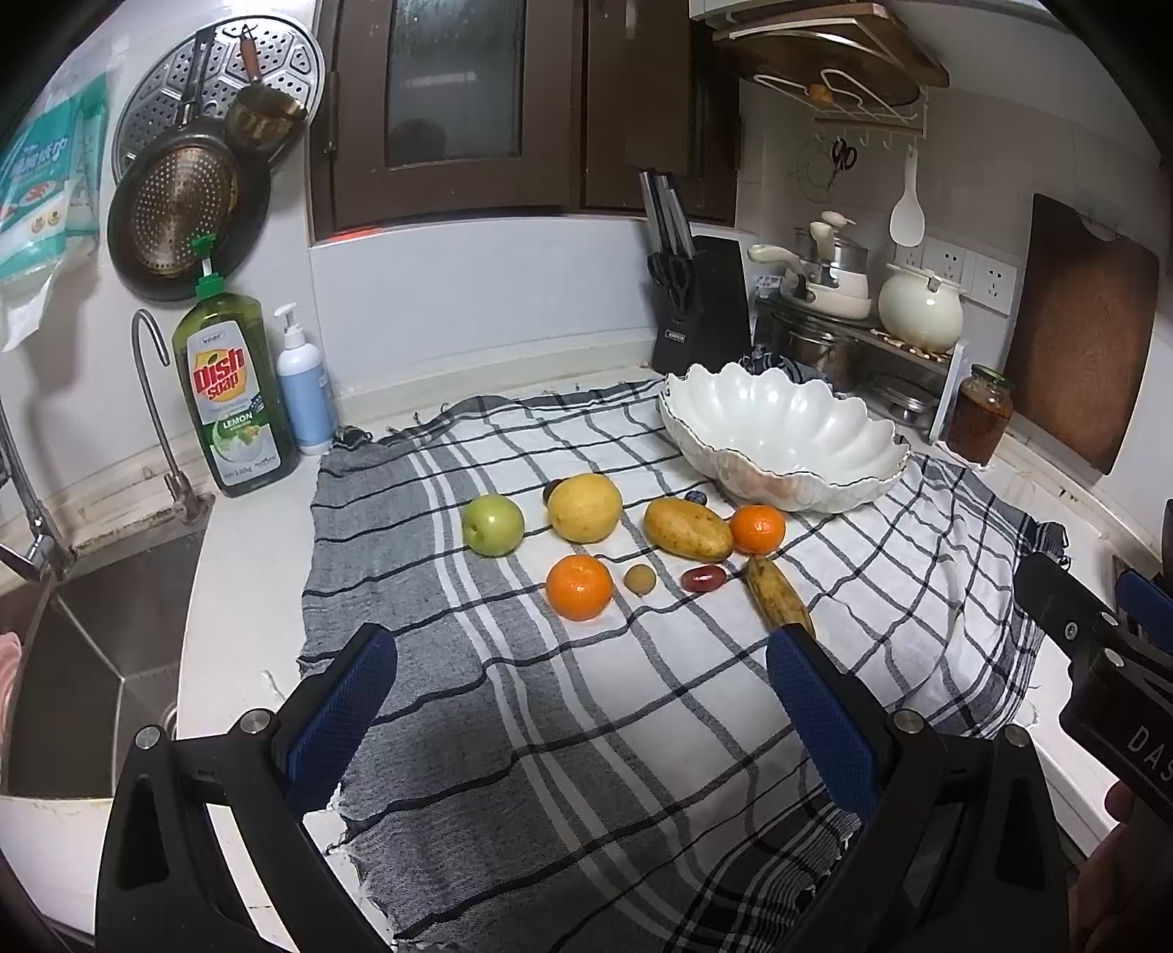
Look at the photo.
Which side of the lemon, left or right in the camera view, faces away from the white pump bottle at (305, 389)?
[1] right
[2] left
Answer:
1
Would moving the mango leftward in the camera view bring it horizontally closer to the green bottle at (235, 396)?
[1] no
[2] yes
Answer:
2
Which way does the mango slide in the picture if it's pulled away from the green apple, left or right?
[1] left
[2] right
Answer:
2
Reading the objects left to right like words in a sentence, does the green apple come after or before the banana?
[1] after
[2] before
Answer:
2
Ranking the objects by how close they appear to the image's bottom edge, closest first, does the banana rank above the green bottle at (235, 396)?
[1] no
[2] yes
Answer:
2
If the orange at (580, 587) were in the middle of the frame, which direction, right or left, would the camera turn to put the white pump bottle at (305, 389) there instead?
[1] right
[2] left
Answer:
2
